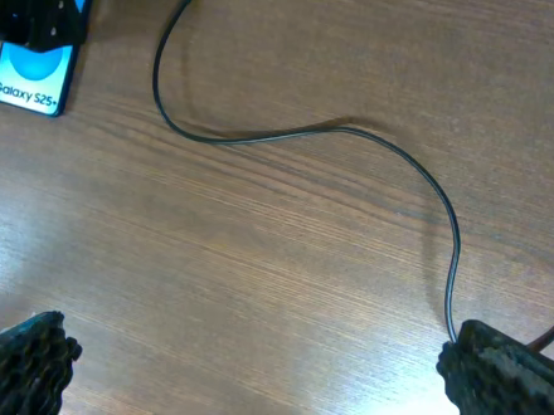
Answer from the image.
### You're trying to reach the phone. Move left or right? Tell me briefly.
In this image, the phone sits on the gripper's left.

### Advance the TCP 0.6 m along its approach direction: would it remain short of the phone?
No

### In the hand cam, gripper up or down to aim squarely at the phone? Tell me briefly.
From the wrist cam's viewpoint, getting the tool on the phone means going up.

